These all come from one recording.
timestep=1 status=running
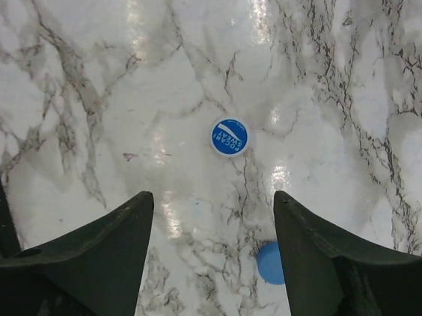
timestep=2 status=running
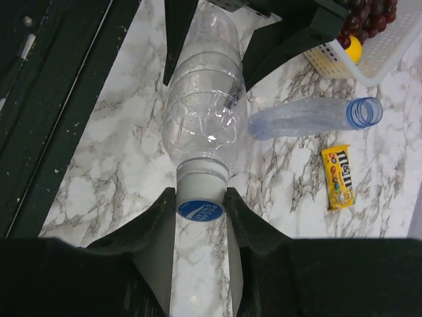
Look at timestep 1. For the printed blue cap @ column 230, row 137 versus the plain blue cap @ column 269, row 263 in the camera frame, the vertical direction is up.
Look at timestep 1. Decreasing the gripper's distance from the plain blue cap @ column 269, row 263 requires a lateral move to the right.
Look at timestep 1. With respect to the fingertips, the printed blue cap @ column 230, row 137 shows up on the right side of the frame.
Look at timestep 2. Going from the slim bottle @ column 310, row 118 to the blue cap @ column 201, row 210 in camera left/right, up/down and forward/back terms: 13 cm left, 8 cm down and 18 cm back.
